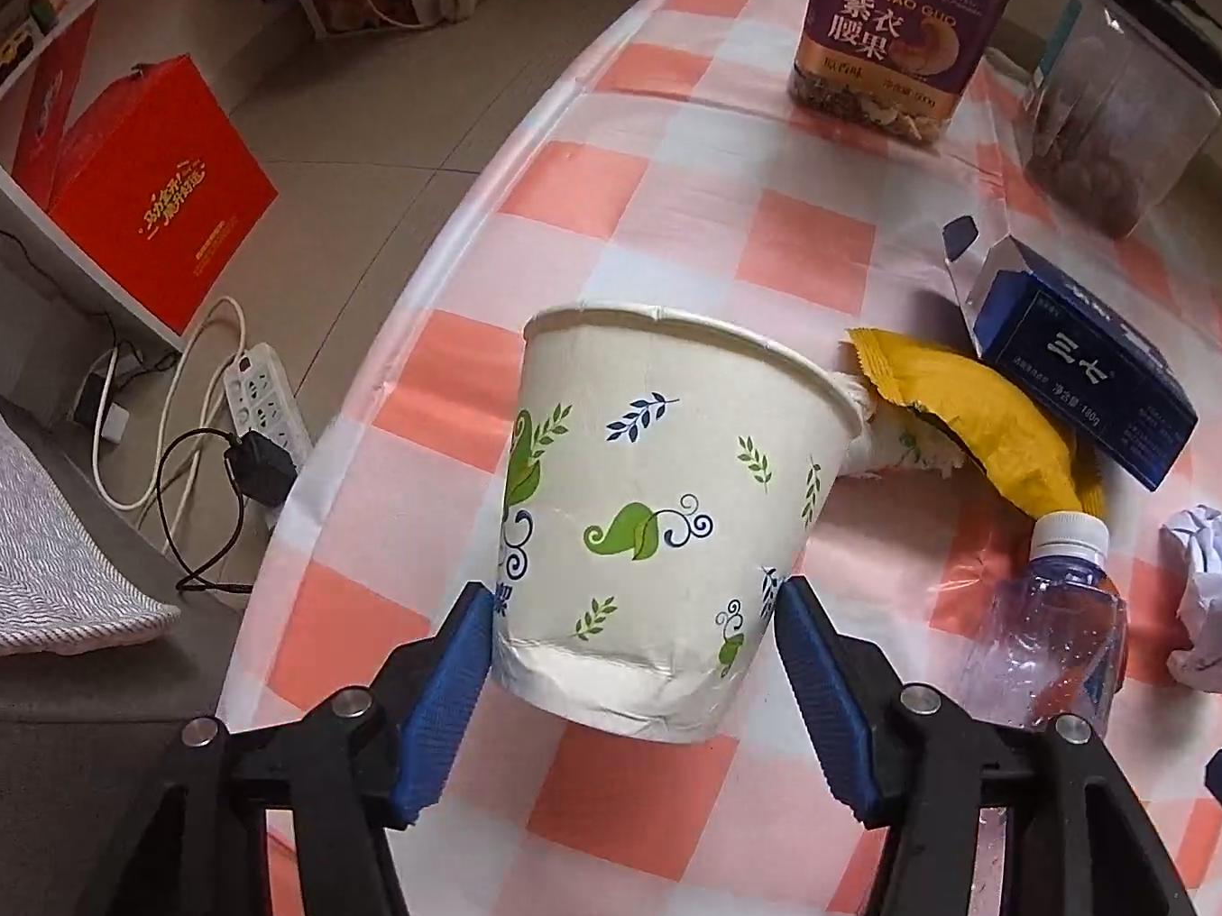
[request] which direction does the paper cup need to be dragged to reach the blue box at pixel 1081,373, right or left?
[reply] right
[request] Compared to the crumpled tissue, is the paper cup more to the left or to the right in this photo?
[reply] left
[request] Which vertical direction in the frame gets the jar over to the blue box at pixel 1081,373?
[reply] down
[request] Tell me the move, in the camera's own directions (left/right, up/down, forward/back), that brings the crumpled tissue at pixel 901,445 to where the yellow wrapper at pixel 973,418 is.
[reply] right: 26 mm; up: 9 mm; back: 6 mm
[request] Is the paper cup too wide for fingers limited to a 30 mm opening? Return a boolean.
[reply] true
